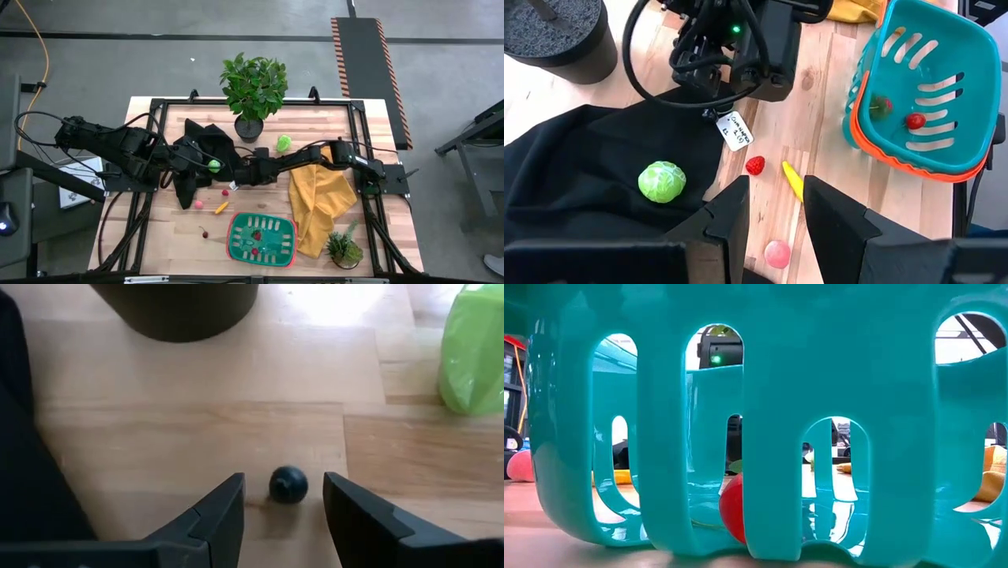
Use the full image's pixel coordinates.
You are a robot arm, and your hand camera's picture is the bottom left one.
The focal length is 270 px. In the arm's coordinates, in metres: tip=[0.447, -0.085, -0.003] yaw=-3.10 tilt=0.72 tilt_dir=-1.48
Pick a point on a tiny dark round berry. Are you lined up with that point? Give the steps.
Tiny dark round berry: at (287, 483)
Spot straight below the gripper: (288, 483)
Error right in the image: about -0.001 m
Error up in the image: about -0.001 m
Image right, in the arm's axes = (cos(yaw), sin(yaw)) = (cos(-3.10), sin(-3.10)) = (-0.999, -0.042)
Image up, in the arm's axes = (-sin(yaw), cos(yaw)) = (0.042, -0.999)
Move = error right * image right + error up * image up = -0.001 * (-0.999, -0.042) + (-0.001) * (0.042, -0.999) = (0.001, 0.001) m
Target = tip + move = (0.447, -0.085) + (0.001, 0.001) = (0.448, -0.084) m
Length of the move = sqrt(0.001^2 + 0.001^2) = 0.001 m
Lined up (within 0.02 m)? 0.001 < 0.02, so yes
